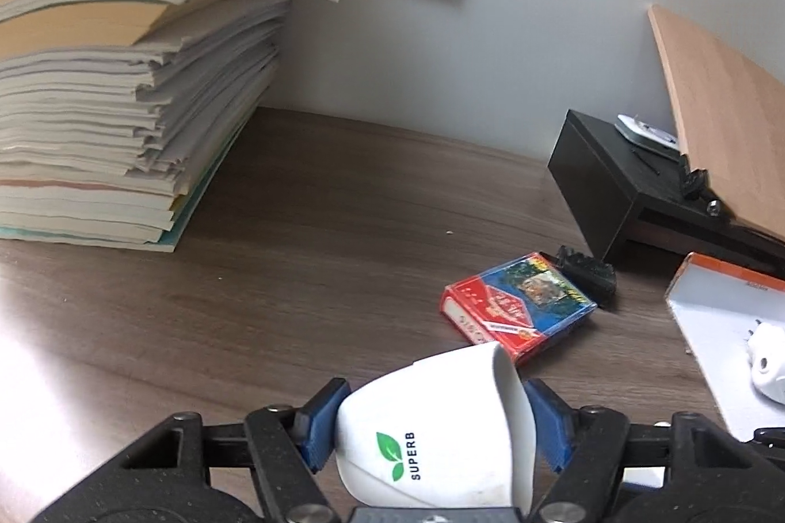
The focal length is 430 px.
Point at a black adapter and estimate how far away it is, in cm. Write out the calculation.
Pixel: (586, 271)
Opposite edges: (561, 246), (616, 297)
Apparent size = sqrt((616 - 561)**2 + (297 - 246)**2) = 75 px
True size ~ 5.5 cm
Distance from the camera = focal length * true size / apparent size = 430 * 5.5 / 75 = 31.5 cm
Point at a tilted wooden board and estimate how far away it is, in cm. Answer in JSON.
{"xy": [755, 126], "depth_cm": 35.7}
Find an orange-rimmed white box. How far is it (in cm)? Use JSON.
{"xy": [721, 300], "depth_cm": 33.1}
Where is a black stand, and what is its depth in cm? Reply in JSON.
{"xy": [623, 184], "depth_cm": 31.8}
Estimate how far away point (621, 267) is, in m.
0.35
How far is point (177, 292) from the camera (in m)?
0.22
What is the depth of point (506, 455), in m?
0.10
